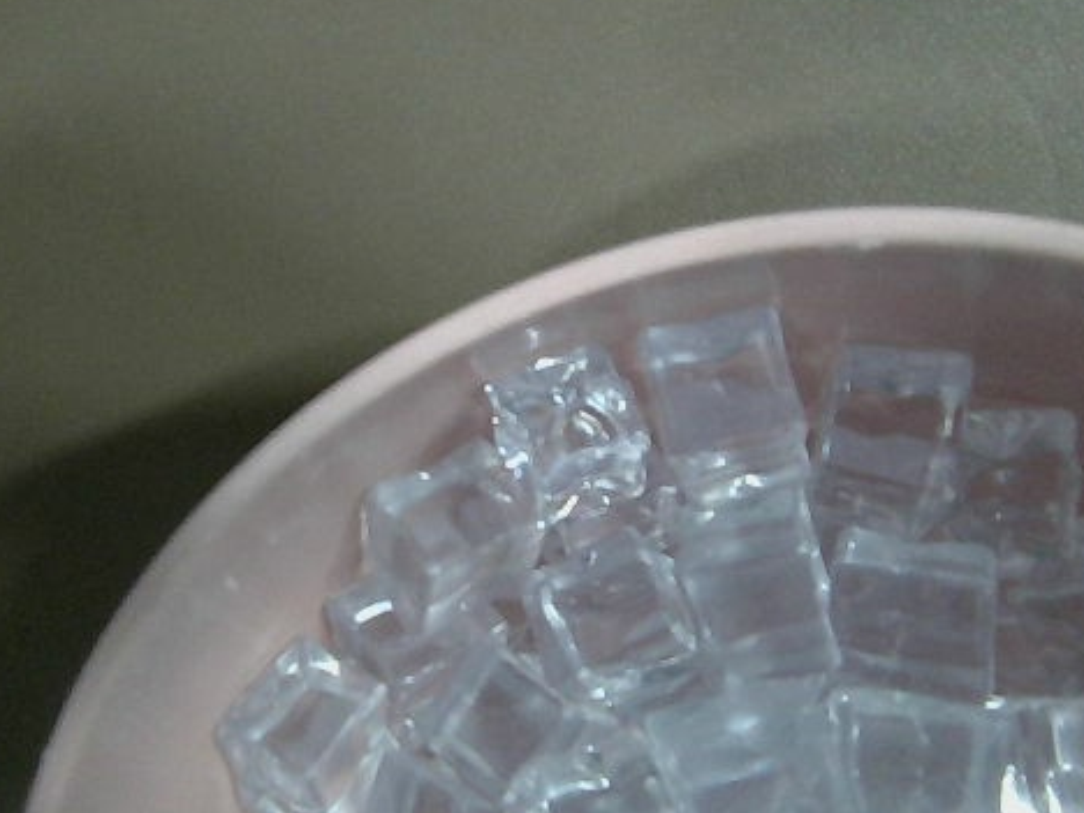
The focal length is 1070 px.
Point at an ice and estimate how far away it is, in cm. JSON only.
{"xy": [913, 603], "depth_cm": 16.6}
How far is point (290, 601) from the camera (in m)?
0.18
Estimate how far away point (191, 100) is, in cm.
20.4
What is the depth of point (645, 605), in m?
0.17
